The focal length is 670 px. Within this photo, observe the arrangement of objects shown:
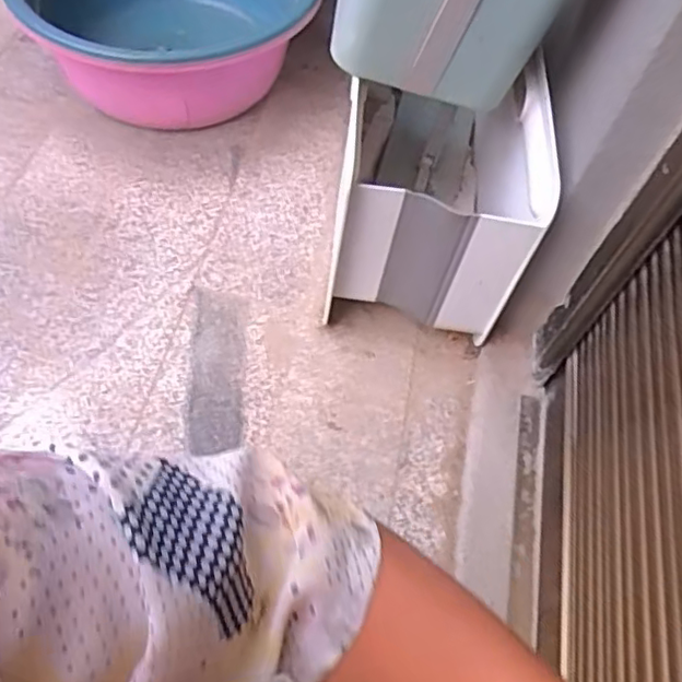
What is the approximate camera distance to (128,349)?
0.814 meters

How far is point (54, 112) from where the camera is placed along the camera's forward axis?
98.9cm

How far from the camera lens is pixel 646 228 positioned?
61.5cm

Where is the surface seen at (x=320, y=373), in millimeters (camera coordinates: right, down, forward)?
(-26, 40, 828)

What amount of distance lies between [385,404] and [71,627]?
61.5 centimetres

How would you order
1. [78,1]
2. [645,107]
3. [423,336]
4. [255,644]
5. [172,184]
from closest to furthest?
[255,644] < [645,107] < [423,336] < [172,184] < [78,1]

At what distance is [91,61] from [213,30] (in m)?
0.438

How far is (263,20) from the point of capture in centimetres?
122.0

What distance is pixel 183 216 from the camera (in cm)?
94.2

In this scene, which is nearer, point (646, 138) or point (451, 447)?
point (646, 138)

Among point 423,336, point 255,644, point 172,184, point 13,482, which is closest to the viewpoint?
point 13,482

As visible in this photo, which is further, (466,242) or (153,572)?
(466,242)

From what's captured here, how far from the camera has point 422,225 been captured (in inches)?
27.64

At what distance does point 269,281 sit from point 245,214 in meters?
0.123

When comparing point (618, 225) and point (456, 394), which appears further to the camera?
point (456, 394)

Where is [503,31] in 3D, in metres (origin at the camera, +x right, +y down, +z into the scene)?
(0.158, -0.303, 0.657)

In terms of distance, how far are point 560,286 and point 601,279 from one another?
8.3cm

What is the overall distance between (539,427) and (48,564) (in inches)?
26.52

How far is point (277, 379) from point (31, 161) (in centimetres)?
50.0

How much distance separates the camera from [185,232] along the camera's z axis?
0.929 m

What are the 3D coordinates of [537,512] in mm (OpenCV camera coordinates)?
(213, 187, 746)

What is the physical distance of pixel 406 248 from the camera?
0.744m

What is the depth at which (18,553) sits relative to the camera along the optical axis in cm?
21.1
